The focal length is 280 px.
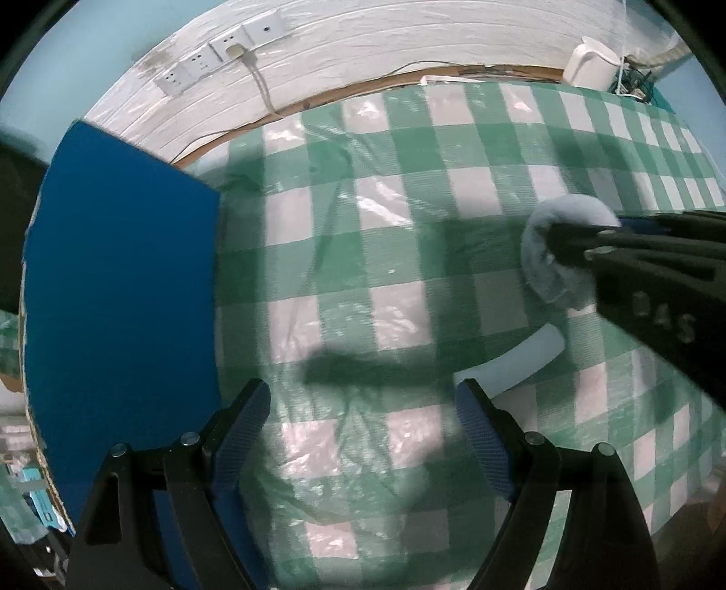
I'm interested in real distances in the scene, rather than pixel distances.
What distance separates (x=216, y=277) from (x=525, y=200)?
0.648 ft

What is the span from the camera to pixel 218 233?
157 mm

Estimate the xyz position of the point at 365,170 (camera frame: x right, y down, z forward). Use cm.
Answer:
(0.3, -8.3, 15.7)

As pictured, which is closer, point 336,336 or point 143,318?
point 143,318

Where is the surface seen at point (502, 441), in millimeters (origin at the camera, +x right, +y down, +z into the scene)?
(41, 40, 67)

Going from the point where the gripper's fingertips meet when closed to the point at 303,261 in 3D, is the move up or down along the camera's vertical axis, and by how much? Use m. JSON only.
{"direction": "up", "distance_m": 0.060}

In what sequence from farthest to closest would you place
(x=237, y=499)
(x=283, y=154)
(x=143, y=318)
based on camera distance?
(x=283, y=154)
(x=237, y=499)
(x=143, y=318)

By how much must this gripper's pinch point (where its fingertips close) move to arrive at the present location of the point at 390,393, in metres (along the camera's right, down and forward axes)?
(0.016, 0.012, 0.012)

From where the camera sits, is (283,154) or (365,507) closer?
(365,507)

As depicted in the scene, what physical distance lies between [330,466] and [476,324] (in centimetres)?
11.3

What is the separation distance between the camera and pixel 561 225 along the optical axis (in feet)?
0.308

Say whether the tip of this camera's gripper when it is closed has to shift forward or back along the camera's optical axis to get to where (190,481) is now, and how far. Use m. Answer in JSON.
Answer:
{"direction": "back", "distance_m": 0.080}

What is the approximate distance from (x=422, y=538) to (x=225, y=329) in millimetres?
176

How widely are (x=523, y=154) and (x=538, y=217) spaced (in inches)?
3.01

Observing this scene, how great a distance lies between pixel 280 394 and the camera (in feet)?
0.471

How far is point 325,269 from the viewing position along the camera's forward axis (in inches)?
6.06

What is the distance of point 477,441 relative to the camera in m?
0.083

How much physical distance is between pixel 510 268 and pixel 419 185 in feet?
0.239

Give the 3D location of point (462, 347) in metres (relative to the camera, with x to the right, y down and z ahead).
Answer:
(0.055, 0.023, 0.143)

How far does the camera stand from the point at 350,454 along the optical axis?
0.138 meters

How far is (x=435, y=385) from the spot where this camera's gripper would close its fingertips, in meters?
0.043

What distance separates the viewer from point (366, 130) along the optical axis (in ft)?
0.509

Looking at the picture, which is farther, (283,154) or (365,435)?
(283,154)

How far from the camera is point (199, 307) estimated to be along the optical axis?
134 mm

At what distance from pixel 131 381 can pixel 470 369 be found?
0.162 metres

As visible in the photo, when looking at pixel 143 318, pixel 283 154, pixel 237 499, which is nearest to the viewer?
pixel 143 318

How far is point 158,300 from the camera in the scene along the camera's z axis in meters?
0.106
